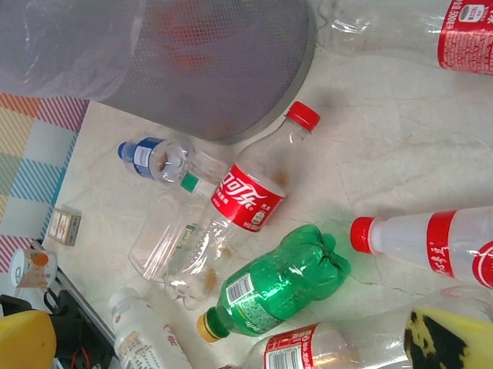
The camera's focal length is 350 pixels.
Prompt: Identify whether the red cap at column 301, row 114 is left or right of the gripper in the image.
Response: right

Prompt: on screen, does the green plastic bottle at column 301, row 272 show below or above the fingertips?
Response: above

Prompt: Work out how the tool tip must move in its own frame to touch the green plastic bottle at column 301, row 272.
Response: 60 millimetres right, then 105 millimetres down, then 155 millimetres forward

